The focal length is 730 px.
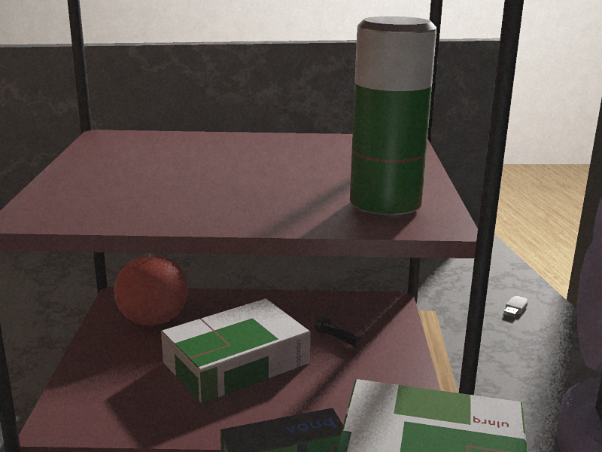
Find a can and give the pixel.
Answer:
(391, 114)

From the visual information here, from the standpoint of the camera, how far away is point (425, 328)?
747 millimetres

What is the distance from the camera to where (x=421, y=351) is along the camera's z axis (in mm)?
683

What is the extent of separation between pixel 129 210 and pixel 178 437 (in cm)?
18.1

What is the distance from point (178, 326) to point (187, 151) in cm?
15.9

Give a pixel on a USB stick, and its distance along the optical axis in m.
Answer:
(515, 306), 0.776 m

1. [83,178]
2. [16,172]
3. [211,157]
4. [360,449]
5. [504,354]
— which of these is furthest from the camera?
[16,172]

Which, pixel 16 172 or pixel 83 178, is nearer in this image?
pixel 83 178

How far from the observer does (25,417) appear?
0.60 metres

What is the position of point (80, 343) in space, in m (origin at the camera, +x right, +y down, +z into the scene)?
(-0.208, 0.110, 0.688)

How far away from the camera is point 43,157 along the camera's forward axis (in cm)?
87.8

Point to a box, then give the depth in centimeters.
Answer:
[235,349], 61.9 centimeters

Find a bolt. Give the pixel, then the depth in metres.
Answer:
(336, 331), 0.693 metres

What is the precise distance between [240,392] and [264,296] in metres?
0.17

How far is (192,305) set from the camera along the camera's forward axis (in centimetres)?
75.8

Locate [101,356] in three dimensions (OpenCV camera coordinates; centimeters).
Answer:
(-18.2, 11.9, 66.7)

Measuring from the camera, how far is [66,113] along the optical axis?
34.00 inches

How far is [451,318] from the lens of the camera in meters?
0.77

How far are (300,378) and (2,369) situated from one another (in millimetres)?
246

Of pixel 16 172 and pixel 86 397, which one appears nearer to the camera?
pixel 86 397

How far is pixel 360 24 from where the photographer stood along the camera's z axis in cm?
48.7
